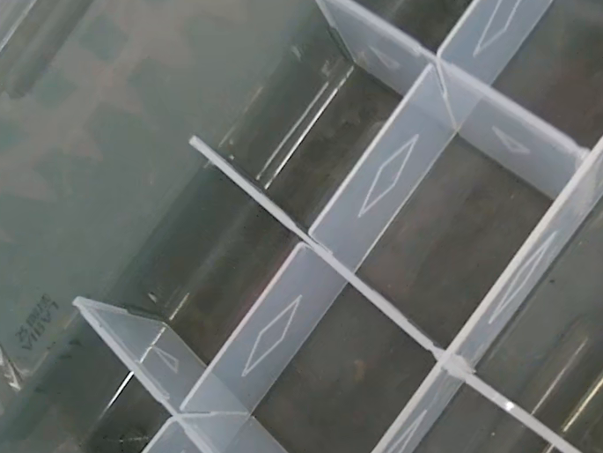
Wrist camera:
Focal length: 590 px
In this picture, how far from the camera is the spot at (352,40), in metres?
Approximately 0.254 m
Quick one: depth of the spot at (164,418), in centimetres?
Approximately 27.4 cm
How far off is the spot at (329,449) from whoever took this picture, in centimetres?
Approximately 23.4 cm
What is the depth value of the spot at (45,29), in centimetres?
Approximately 37.3 cm
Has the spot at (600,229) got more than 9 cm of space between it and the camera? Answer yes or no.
Yes
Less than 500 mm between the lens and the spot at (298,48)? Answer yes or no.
Yes
